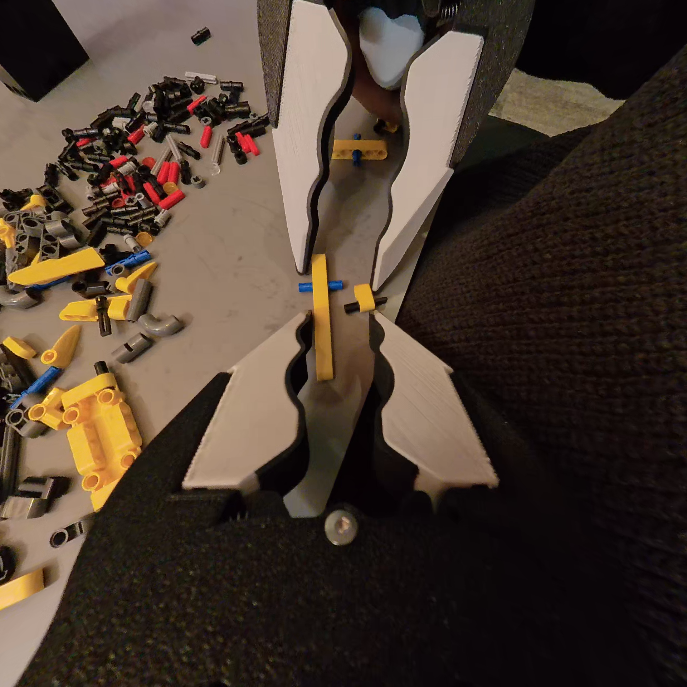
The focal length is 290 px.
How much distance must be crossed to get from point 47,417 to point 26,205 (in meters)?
0.133

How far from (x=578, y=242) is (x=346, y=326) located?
0.329 ft

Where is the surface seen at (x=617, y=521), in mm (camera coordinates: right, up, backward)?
(58, -38, -61)

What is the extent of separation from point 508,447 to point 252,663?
0.064 m

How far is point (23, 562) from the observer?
12.1 cm

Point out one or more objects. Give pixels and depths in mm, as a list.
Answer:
- black pin (351,308): 155 mm
- blue pin (336,285): 158 mm
- long thin yellow beam (322,316): 152 mm
- black box (37,48): 196 mm
- grey table (230,267): 166 mm

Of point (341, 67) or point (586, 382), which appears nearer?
point (586, 382)

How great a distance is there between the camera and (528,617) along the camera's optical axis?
1.65 inches

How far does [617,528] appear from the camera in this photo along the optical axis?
0.199ft

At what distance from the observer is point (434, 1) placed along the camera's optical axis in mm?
100

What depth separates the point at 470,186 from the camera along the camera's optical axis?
0.592 feet

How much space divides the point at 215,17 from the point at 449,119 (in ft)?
0.870

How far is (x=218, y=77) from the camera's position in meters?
0.216

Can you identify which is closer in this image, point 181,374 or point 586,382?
point 586,382

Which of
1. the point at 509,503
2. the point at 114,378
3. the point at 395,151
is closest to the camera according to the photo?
the point at 509,503

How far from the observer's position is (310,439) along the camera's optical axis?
0.138m

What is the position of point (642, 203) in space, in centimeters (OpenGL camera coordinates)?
(8.6, 4.0, -8.3)

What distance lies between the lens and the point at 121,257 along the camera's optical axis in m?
0.163
